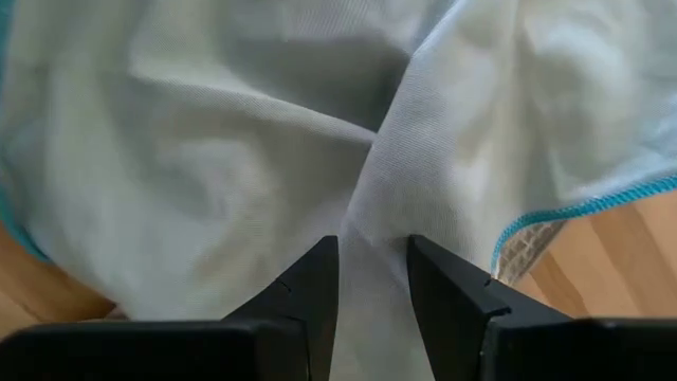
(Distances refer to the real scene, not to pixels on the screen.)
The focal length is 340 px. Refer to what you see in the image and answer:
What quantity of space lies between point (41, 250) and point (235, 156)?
0.348 ft

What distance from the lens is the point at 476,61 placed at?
0.111 metres

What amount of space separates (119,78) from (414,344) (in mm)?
141

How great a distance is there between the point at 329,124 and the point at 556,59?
95 mm

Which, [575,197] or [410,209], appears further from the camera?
[575,197]

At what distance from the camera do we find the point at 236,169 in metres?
0.124

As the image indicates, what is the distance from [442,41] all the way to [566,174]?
0.293ft

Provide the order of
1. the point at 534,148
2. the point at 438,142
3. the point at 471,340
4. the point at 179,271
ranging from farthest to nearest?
the point at 534,148
the point at 179,271
the point at 438,142
the point at 471,340

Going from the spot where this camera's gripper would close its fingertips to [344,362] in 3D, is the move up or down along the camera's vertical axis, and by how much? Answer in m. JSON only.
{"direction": "down", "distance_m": 0.046}

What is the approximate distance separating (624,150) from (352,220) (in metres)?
0.125

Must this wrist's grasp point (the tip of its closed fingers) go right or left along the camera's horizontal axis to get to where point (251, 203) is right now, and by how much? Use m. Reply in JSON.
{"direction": "left", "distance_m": 0.046}

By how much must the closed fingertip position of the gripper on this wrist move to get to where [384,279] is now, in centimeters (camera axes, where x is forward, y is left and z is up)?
(0.7, -0.3, -1.1)

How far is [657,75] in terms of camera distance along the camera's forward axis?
145mm

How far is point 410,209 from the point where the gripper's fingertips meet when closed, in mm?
17

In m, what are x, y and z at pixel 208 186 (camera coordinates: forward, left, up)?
(0.124, 0.050, 0.002)

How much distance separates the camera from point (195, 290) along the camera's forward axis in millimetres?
127

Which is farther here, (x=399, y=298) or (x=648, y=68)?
(x=648, y=68)

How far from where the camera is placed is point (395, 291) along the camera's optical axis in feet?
0.381

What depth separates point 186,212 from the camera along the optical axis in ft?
0.416

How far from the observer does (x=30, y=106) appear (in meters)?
0.132

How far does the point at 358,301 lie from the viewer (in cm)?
12.0

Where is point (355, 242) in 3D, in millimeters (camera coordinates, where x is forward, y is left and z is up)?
(114, -3, -17)

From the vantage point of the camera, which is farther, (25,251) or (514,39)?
(25,251)

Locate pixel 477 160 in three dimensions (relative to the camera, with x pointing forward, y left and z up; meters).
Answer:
(0.117, -0.045, 0.011)

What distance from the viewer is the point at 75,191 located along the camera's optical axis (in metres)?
0.127

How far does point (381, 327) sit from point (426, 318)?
39 mm

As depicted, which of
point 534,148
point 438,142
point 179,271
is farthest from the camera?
point 534,148
